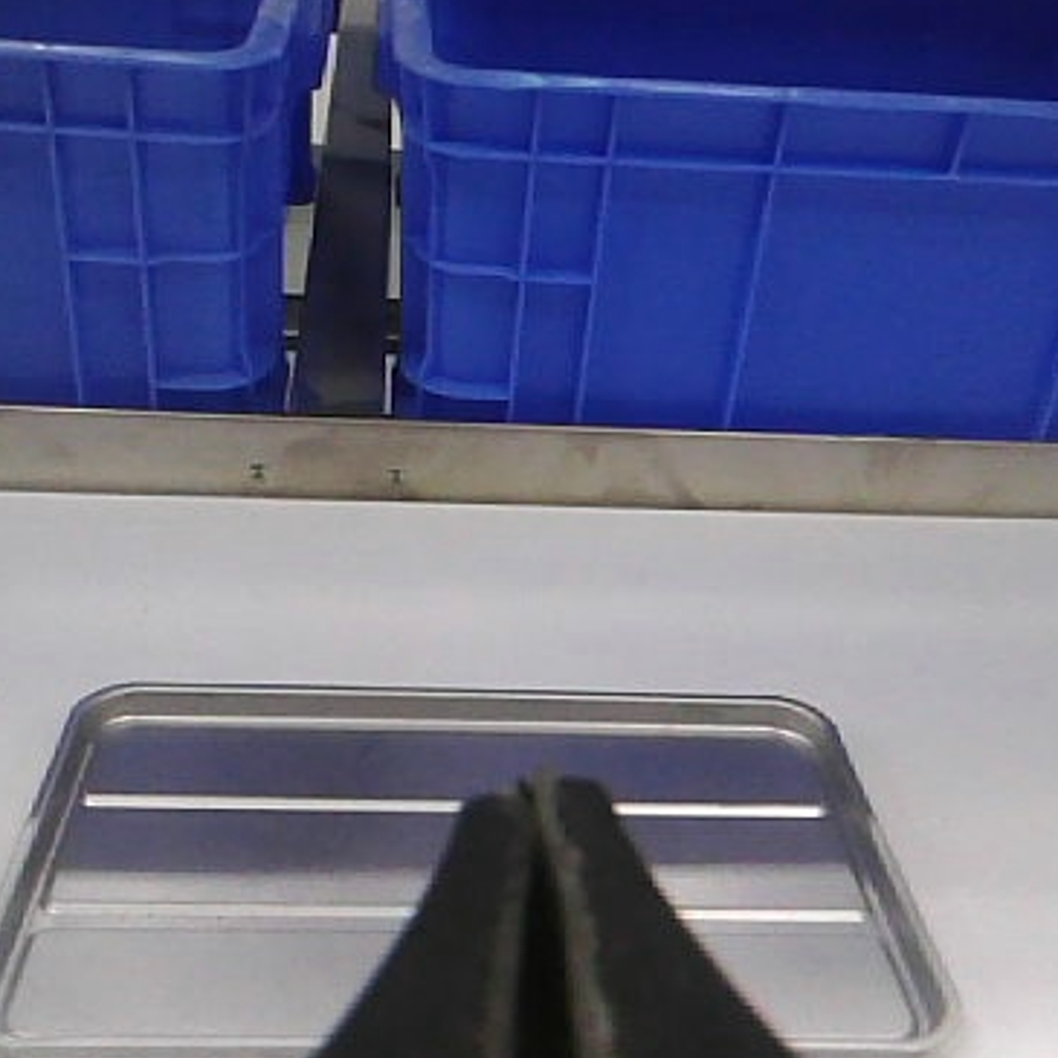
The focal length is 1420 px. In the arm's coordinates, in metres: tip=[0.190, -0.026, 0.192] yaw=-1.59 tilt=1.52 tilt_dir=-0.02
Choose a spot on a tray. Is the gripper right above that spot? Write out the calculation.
Tray: pixel (230, 862)
Where the gripper would land: below the picture
Offset right in the picture ≈ -0.069 m
Offset up in the picture ≈ 0.224 m
Picture right, in the arm's axes = (cos(yaw), sin(yaw)) = (cos(-1.59), sin(-1.59)) = (-0.019, -1.000)
Picture up, in the arm's axes = (-sin(yaw), cos(yaw)) = (1.000, -0.019)
Move = offset right * picture right + offset up * picture up = -0.069 * (-0.019, -1.000) + 0.224 * (1.000, -0.019) = (0.225, 0.065) m
Goal = tip + move = (0.190, -0.026) + (0.225, 0.065) = (0.415, 0.039) m
Distance to move = sqrt(0.225^2 + 0.065^2) = 0.234 m
Lined up (within 0.02 m)? 0.234 >= 0.02, so no
